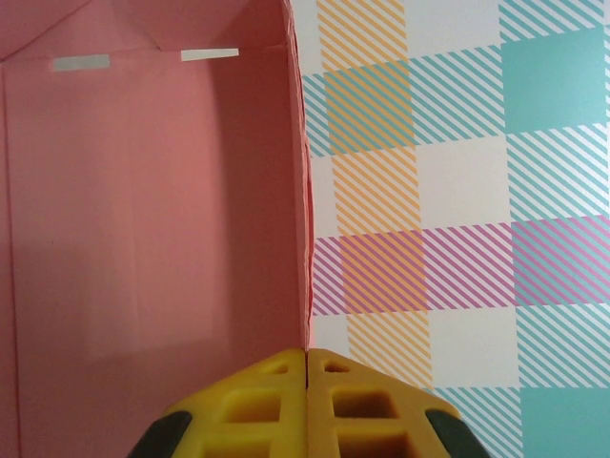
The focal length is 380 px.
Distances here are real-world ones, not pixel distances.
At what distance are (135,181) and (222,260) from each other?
40mm

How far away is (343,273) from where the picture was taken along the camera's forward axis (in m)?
0.409

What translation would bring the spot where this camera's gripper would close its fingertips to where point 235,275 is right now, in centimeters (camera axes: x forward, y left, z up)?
(3.5, 2.3, 2.0)

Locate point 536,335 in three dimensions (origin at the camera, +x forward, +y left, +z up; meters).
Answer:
(0.380, -0.242, -0.108)

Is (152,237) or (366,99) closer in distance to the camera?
(152,237)

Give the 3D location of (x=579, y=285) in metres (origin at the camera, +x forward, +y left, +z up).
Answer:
(0.368, -0.276, -0.055)

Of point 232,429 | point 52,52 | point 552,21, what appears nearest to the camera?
point 232,429

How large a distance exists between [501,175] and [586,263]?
120mm

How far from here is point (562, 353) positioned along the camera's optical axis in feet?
1.237

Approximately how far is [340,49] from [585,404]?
440 millimetres

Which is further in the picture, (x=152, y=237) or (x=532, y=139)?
(x=532, y=139)

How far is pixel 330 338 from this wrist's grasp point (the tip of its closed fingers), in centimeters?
33.8

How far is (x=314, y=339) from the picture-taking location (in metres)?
0.422

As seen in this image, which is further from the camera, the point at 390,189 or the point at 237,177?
the point at 390,189

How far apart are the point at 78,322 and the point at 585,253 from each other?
0.427 metres

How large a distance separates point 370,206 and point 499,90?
16.8 cm

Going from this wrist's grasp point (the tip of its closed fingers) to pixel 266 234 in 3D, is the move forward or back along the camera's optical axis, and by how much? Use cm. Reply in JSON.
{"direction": "forward", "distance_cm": 3.5}

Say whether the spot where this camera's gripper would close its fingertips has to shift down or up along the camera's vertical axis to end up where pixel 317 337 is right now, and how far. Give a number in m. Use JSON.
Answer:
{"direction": "down", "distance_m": 0.085}

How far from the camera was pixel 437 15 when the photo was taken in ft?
1.196

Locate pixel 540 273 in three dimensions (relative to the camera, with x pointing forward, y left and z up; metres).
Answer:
(0.373, -0.242, -0.043)

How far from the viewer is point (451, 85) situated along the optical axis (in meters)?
0.369

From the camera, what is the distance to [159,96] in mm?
128

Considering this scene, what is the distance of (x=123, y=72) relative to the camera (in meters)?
0.127

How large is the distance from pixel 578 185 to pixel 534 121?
0.075 m

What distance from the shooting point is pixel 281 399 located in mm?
69

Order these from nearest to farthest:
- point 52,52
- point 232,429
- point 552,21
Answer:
point 232,429 < point 52,52 < point 552,21

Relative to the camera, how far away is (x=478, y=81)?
0.364 meters
